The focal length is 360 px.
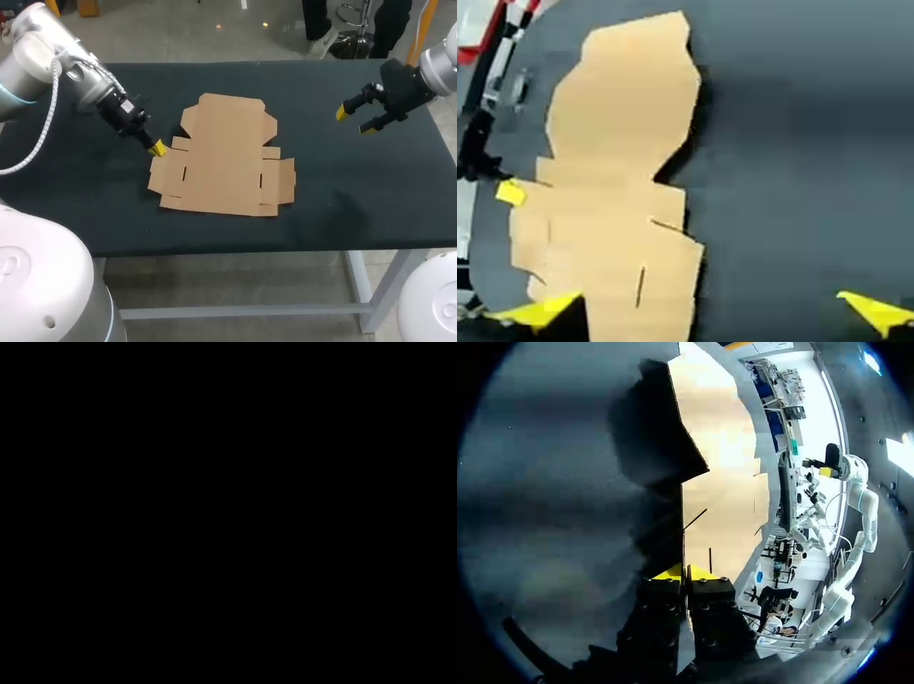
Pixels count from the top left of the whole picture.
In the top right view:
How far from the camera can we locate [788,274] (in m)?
0.25

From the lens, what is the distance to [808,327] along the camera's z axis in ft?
0.76

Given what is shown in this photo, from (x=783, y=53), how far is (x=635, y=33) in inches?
9.18

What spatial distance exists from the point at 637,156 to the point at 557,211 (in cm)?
17.9

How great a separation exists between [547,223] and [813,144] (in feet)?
1.31

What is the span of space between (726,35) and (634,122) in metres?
0.14

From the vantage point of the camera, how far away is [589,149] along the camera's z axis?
0.46 meters

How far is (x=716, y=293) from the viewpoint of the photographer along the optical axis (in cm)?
29.0

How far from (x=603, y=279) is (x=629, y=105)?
208 millimetres

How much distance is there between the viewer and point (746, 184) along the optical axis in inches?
11.55

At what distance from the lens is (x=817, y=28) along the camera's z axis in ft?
0.91

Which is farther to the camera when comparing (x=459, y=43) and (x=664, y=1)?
(x=459, y=43)

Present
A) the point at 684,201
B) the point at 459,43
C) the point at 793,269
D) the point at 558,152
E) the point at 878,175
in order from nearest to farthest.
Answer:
the point at 878,175, the point at 793,269, the point at 684,201, the point at 558,152, the point at 459,43

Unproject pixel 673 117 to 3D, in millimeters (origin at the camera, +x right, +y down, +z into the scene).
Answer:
(-12, -55, 367)

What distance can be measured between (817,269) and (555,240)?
0.37m

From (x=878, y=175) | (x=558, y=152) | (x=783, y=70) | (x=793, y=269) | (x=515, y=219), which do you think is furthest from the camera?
(x=515, y=219)

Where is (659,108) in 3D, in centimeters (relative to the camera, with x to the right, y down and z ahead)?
(-2.8, -6.7, 38.4)

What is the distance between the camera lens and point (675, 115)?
36.5cm

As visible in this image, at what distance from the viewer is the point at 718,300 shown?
11.26 inches

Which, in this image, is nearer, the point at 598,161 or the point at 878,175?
the point at 878,175

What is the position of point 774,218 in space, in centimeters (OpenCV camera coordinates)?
(6.8, 3.7, 26.9)

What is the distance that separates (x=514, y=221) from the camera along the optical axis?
22.87 inches

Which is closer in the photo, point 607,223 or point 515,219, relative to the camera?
point 607,223
